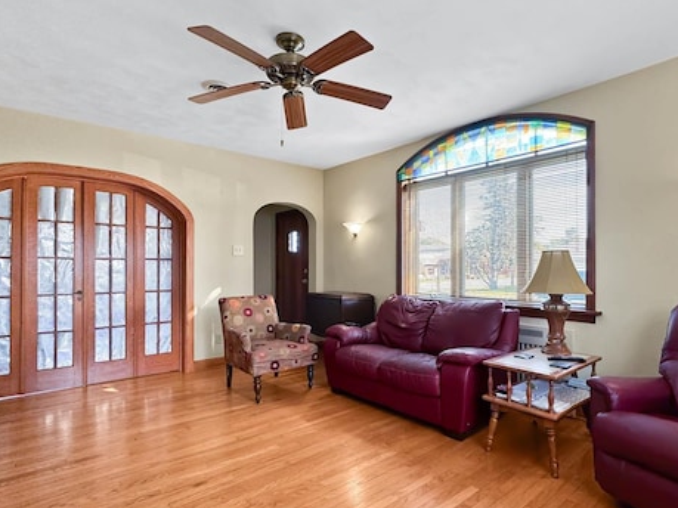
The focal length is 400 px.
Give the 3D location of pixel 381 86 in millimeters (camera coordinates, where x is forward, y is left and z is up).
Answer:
(3144, -356, 1346)

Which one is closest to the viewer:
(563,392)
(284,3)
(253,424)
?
(284,3)

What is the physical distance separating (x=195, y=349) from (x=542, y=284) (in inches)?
156

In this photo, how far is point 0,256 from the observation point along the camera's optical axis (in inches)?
158

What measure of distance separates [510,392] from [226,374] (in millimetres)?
2937

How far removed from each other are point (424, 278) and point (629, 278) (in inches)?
82.6

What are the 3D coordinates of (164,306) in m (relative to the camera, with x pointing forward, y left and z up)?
(4.89, 2.02, -0.61)

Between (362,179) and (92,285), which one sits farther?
(362,179)

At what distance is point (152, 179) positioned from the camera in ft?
15.2

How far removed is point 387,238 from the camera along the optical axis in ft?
16.2

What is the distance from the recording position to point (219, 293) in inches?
203

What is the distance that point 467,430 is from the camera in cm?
282

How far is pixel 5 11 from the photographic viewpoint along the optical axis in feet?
7.80

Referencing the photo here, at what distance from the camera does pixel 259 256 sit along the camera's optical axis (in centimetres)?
763

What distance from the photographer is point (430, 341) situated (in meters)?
3.51

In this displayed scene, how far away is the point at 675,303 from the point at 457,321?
1.55m

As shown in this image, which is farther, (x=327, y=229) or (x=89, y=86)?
(x=327, y=229)

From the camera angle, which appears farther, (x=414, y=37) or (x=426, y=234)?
(x=426, y=234)

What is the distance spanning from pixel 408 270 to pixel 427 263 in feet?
0.94

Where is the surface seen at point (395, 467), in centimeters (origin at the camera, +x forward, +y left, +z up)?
(249, -36, -132)

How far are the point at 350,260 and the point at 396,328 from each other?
6.11ft

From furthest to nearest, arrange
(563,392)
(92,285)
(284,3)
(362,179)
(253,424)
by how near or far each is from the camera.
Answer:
(362,179)
(92,285)
(253,424)
(563,392)
(284,3)

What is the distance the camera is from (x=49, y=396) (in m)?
4.06
